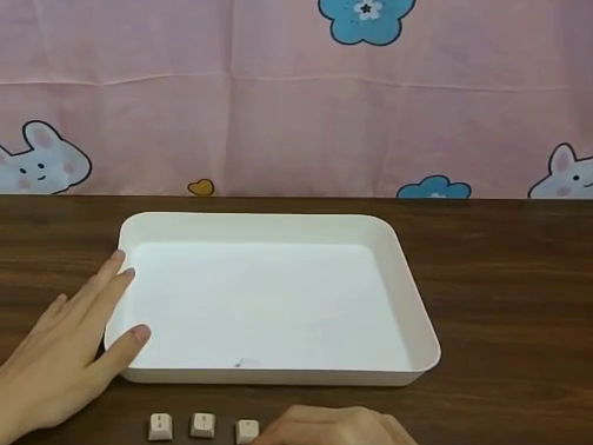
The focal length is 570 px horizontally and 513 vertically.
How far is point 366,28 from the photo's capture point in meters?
0.525

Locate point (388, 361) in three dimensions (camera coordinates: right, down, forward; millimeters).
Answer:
(73, 127, 510)

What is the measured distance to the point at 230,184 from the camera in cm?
64.8

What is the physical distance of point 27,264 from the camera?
0.543 m

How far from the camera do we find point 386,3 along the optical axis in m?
0.506

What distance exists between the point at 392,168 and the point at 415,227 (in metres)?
0.078

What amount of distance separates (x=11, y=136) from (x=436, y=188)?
480mm

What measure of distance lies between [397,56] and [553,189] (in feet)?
0.946

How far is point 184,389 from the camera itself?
45.5cm

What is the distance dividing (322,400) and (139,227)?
0.234 m

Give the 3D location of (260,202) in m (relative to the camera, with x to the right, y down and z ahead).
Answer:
(-0.041, -0.025, 0.642)

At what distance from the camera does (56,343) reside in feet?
1.366

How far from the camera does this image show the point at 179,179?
629mm

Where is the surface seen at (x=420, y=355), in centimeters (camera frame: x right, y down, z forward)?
(9.7, 11.7, 50.0)

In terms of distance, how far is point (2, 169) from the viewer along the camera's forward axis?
57.9cm

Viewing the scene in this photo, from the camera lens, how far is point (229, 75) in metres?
0.535

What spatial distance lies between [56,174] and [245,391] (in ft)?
1.092
